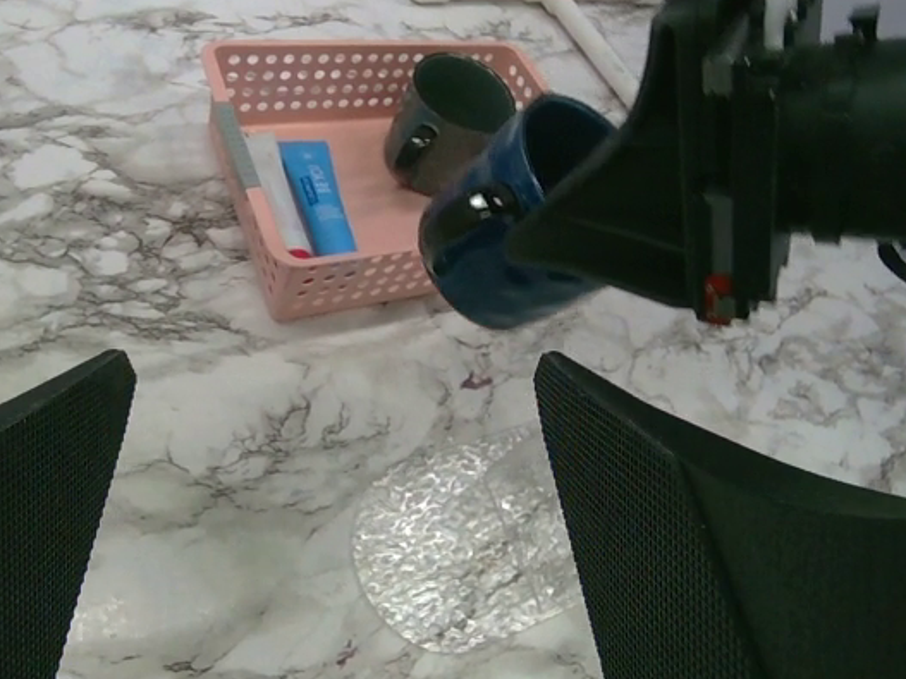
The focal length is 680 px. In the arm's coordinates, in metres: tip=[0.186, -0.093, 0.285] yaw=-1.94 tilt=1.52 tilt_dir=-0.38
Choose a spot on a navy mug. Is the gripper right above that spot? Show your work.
Navy mug: pixel (502, 265)
Where the gripper would land: (212, 611)
Error right in the picture ≈ 0.091 m
Error up in the picture ≈ 0.107 m
Picture right, in the arm's axes = (cos(yaw), sin(yaw)) = (cos(-1.94), sin(-1.94)) = (-0.361, -0.933)
Picture up, in the arm's axes = (-sin(yaw), cos(yaw)) = (0.933, -0.361)
Move = error right × picture right + error up × picture up = 0.091 × (-0.361, -0.933) + 0.107 × (0.933, -0.361) = (0.067, -0.124) m
New position = tip + move = (0.186, -0.093) + (0.067, -0.124) = (0.253, -0.217) m
Distance to move = √(0.067² + (-0.124)²) = 0.141 m
Lined up (within 0.02 m)? 0.141 ≥ 0.02, so no
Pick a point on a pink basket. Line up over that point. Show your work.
Pink basket: pixel (342, 281)
Where the gripper would land: (212, 611)
Error right in the picture ≈ 0.056 m
Error up in the picture ≈ 0.196 m
Picture right, in the arm's axes = (cos(yaw), sin(yaw)) = (cos(-1.94), sin(-1.94)) = (-0.361, -0.933)
Picture up, in the arm's axes = (-sin(yaw), cos(yaw)) = (0.933, -0.361)
Move = error right × picture right + error up × picture up = 0.056 × (-0.361, -0.933) + 0.196 × (0.933, -0.361) = (0.163, -0.123) m
New position = tip + move = (0.186, -0.093) + (0.163, -0.123) = (0.349, -0.216) m
Distance to move = √(0.163² + (-0.123)²) = 0.204 m
Lined up already (within 0.02 m)? 0.204 ≥ 0.02, so no
